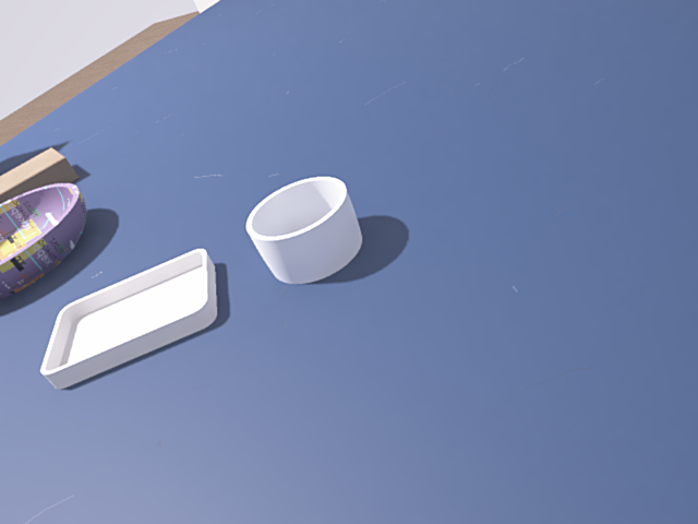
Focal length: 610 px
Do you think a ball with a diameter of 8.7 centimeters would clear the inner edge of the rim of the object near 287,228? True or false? false
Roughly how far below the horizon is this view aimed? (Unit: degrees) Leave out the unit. 33
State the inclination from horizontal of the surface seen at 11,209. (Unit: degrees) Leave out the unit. 81
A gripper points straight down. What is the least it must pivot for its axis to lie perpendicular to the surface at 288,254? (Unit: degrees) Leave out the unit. 88
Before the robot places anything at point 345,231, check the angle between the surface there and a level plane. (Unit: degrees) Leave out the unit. 88
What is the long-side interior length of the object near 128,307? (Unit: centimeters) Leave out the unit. 7.6
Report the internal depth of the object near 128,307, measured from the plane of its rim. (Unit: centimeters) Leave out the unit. 0.8
